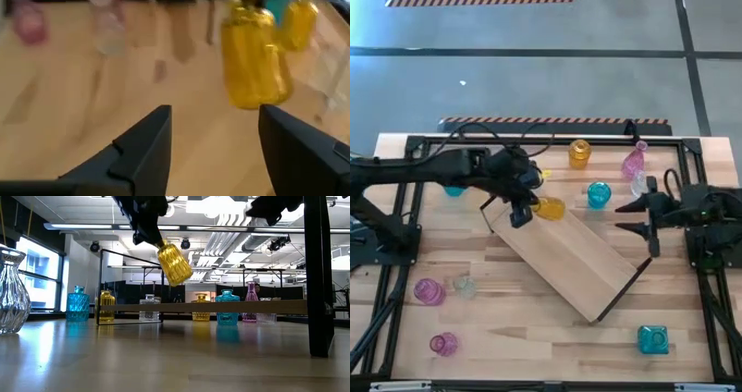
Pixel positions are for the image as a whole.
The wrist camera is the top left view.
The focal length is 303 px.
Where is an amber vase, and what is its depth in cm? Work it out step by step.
Location: (253, 64)
Opposite edges: (222, 60), (277, 46)
Size in the image = sqrt((277 - 222)**2 + (60 - 46)**2) = 57 px
Actual size ~ 5.4 cm
Depth = focal length * actual size / size in the image = 303 * 5.4 / 57 = 28.7 cm
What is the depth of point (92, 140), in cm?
35.3
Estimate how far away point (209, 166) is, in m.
0.33
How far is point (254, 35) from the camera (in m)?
0.28
